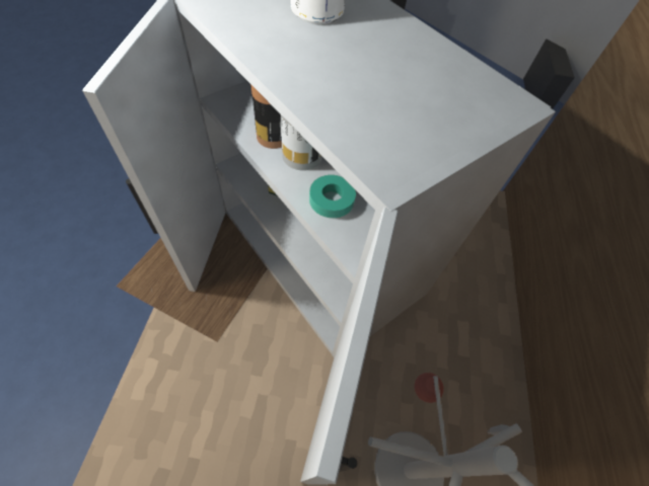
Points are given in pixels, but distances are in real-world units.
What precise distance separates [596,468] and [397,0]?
70.43 inches

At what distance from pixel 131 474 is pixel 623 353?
82.8 centimetres

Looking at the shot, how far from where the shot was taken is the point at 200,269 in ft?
2.831

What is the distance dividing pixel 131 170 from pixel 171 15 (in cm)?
23.8

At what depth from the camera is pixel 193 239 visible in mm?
788

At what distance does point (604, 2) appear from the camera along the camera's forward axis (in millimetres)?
2057

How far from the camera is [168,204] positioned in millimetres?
648

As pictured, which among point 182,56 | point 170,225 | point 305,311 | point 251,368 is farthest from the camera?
point 305,311

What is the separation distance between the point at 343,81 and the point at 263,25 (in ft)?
0.512

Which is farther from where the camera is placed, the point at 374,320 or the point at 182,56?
the point at 374,320

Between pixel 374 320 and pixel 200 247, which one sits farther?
pixel 200 247

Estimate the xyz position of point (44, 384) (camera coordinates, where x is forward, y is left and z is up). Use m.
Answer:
(1.353, 1.004, -0.507)

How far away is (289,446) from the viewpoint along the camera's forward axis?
27.82 inches

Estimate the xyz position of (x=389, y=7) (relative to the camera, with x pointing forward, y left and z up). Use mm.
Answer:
(569, -99, 355)

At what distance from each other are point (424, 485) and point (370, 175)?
598 mm

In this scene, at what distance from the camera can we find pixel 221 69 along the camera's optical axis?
668 millimetres

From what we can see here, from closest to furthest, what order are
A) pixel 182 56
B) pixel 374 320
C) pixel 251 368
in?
pixel 182 56
pixel 374 320
pixel 251 368

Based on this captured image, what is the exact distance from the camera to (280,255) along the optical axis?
0.904 m

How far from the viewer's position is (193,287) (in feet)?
2.744

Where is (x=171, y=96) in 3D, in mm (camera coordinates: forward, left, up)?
(594, 240, 231)

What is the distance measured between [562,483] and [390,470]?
0.286m

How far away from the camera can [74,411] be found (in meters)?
1.313
